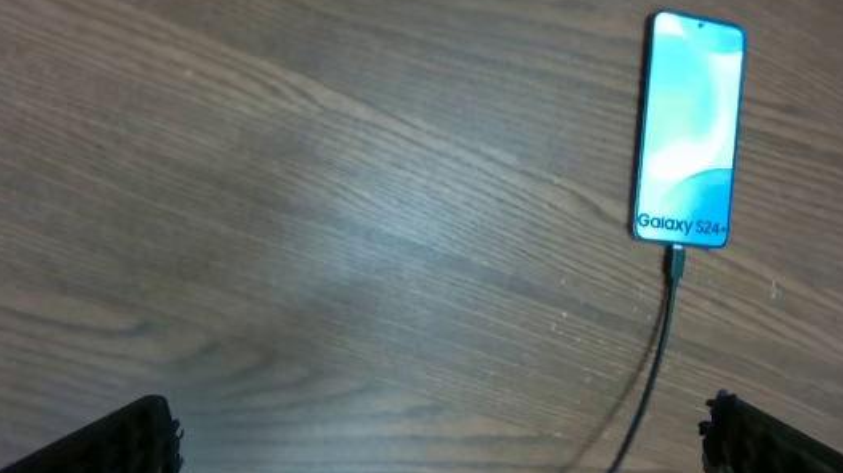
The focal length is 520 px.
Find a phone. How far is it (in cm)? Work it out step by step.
Location: (694, 44)
Opposite edges: (679, 243), (699, 17)
Apparent span = √((699 − 679)² + (243 − 17)²) = 227 px
Physical span ≈ 15.6 cm
Depth = focal length × physical span ÷ apparent span = 520 × 15.6 ÷ 227 = 35.7 cm
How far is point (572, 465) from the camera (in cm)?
34.9
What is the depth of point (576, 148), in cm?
34.6
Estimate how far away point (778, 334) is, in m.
0.39
